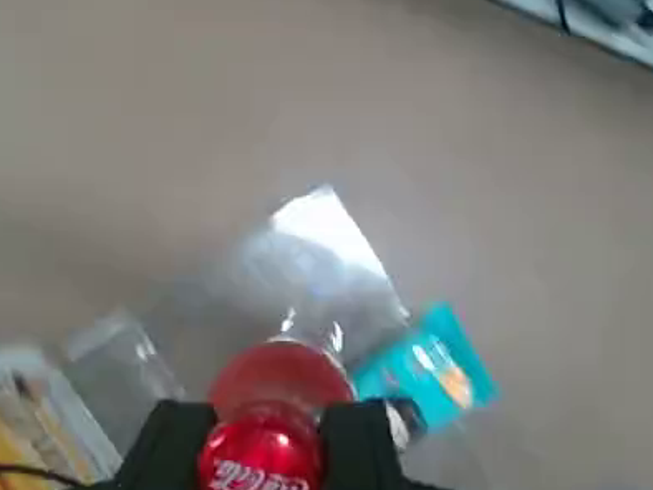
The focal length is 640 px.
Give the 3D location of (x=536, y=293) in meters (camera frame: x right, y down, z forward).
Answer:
(0.154, 0.036, 0.476)

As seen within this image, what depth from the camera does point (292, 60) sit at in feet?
1.572

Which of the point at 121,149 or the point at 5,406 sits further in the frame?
the point at 121,149

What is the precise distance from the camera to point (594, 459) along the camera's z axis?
18.61 inches

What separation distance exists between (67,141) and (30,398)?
9.92 inches

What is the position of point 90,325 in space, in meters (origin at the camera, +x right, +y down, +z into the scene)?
(-0.175, 0.059, 0.471)

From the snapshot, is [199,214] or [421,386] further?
[199,214]

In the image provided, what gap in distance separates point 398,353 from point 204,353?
0.338 ft

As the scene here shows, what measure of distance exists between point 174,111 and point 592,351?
0.357m

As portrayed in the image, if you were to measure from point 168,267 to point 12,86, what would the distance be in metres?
0.183

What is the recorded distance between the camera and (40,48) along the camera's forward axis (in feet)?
1.564

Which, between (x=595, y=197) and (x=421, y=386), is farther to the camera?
(x=595, y=197)

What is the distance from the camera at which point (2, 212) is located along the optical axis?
18.61 inches

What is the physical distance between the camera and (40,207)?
0.473 m

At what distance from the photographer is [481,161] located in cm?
47.8

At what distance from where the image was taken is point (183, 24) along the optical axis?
47.9 centimetres

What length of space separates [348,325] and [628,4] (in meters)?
0.334

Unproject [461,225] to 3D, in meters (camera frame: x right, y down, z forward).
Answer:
(0.100, -0.014, 0.477)

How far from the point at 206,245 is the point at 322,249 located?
17.2cm

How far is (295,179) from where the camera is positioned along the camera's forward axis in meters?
0.476

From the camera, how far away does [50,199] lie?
1.553ft

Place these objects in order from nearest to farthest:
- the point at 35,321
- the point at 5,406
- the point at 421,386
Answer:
the point at 5,406
the point at 421,386
the point at 35,321

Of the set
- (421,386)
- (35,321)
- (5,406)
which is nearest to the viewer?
(5,406)
